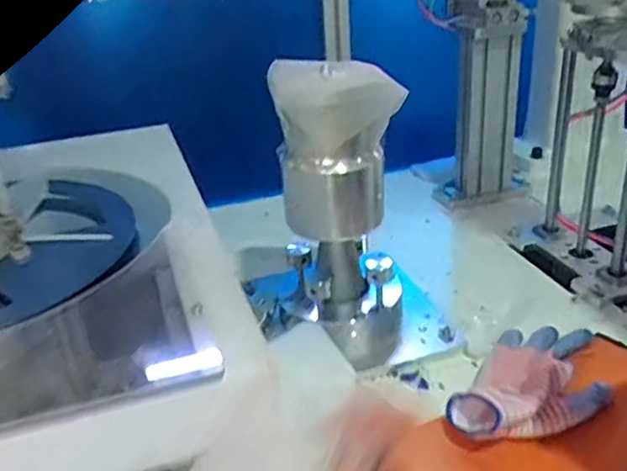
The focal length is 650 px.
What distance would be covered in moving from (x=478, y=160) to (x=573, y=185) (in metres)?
0.178

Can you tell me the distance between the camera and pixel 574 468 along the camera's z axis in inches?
21.64

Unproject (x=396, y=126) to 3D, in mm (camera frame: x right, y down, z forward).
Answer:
(143, -188, 1130)

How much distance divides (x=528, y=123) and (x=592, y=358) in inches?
22.40

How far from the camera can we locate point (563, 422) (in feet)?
1.891

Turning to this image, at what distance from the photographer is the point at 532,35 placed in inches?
41.51

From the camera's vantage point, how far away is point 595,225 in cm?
87.5

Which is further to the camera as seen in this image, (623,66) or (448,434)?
(623,66)

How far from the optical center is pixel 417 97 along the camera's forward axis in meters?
1.045

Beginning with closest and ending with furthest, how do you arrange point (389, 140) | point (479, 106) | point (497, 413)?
1. point (497, 413)
2. point (479, 106)
3. point (389, 140)

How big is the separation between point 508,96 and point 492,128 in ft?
0.170

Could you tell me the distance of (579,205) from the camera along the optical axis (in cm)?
86.0

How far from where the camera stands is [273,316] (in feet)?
2.410

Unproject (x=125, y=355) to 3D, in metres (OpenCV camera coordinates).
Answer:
(-0.190, 0.121, 0.664)

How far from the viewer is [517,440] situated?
569 mm

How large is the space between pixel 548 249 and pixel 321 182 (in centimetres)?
35.3

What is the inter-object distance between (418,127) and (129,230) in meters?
0.595

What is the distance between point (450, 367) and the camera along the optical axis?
2.196ft

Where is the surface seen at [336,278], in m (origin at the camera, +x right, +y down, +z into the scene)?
(0.026, 0.048, 0.733)

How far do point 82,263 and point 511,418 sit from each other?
415mm

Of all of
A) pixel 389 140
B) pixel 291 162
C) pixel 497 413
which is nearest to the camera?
pixel 497 413

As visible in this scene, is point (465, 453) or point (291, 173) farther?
point (291, 173)

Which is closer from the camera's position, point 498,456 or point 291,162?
point 498,456
